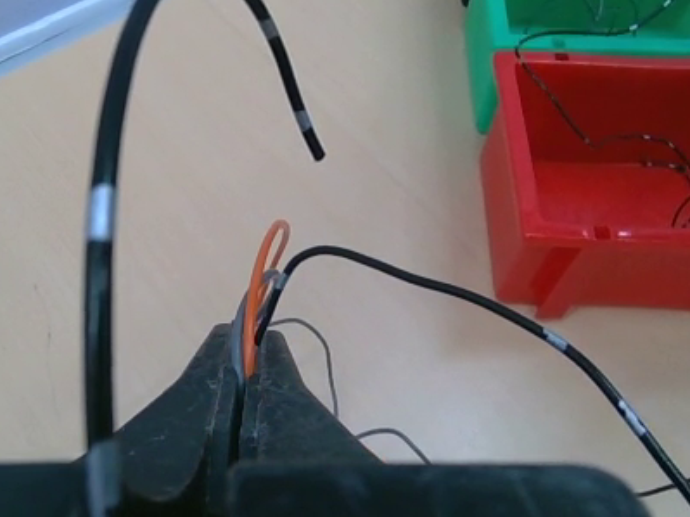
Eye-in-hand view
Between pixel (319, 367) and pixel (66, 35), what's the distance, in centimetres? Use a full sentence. Pixel (319, 367) and pixel (66, 35) are 31.3 cm apart.
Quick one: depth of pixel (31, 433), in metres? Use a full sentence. Relative to the camera, pixel (31, 433) sits at a depth of 0.318 m.
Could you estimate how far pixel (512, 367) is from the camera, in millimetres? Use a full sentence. From the lens, pixel (512, 367) is about 354 mm away.
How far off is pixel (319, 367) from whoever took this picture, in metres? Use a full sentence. Pixel (319, 367) appears at a camera distance of 0.347 m.
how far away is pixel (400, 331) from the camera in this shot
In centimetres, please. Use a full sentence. The distance from the camera to pixel (400, 331) is 36.1 cm.
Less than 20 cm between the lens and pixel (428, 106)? No
